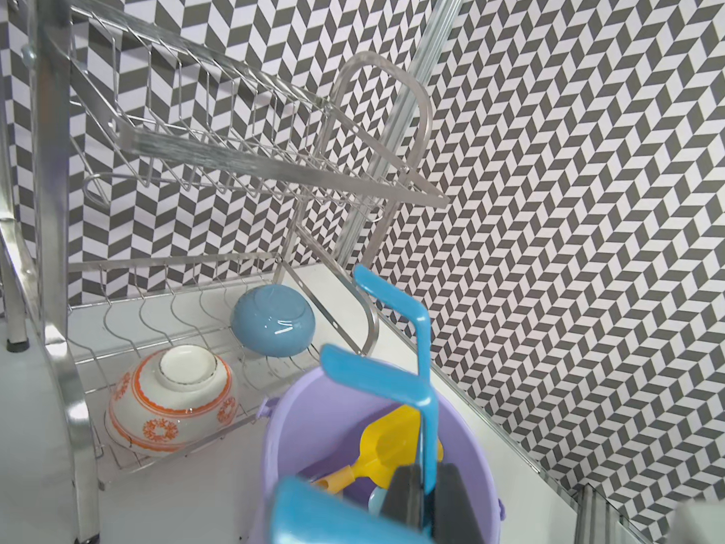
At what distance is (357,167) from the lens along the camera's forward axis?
758 mm

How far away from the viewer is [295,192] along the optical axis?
26.21 inches

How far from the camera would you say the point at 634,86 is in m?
0.46

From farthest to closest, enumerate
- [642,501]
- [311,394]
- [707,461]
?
[642,501], [707,461], [311,394]

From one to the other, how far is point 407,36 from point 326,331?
0.53 metres

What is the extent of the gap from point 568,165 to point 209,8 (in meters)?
0.54

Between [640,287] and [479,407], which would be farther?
[479,407]

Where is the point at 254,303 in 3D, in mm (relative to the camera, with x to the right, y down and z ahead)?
(-147, 44, 496)

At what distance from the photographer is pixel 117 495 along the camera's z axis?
13.56 inches

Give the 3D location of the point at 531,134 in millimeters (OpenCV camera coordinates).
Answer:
(296, -223, 557)

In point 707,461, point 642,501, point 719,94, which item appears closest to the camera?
point 719,94

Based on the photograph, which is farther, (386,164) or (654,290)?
(386,164)

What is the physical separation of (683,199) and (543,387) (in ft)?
1.22

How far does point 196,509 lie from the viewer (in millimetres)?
355

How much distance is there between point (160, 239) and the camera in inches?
21.34

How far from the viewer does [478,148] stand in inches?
24.39

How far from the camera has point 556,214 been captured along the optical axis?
0.55 metres

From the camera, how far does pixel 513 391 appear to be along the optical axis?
0.64 m

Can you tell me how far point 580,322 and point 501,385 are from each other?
199mm

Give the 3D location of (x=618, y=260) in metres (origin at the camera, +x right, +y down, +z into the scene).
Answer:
(0.420, -0.018, 0.501)

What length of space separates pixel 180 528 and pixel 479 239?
586 mm

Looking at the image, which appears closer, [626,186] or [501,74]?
[626,186]

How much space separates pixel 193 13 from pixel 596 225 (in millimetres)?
609
